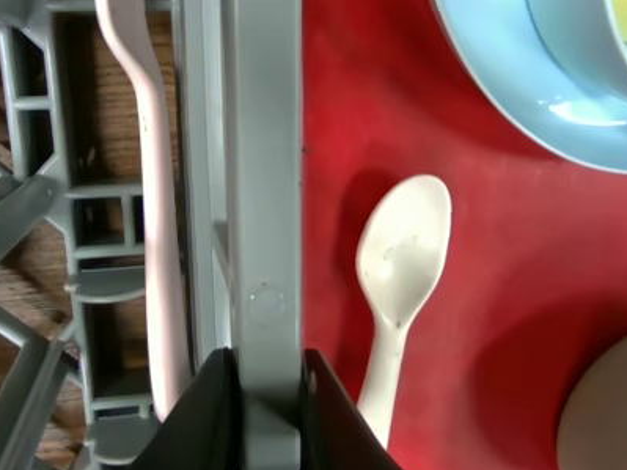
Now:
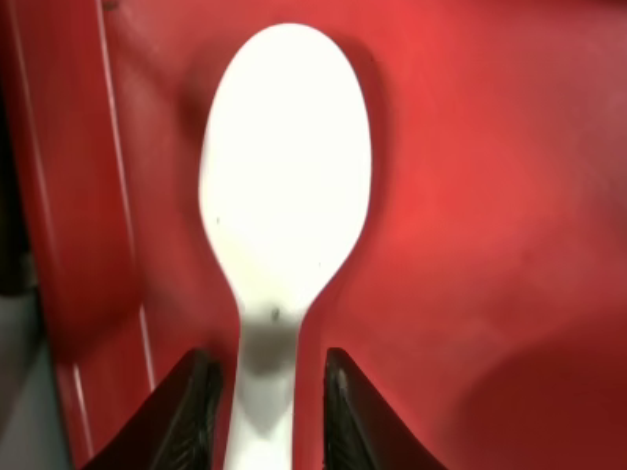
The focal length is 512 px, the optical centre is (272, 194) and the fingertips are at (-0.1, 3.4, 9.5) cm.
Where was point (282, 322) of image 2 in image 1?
[400, 328]
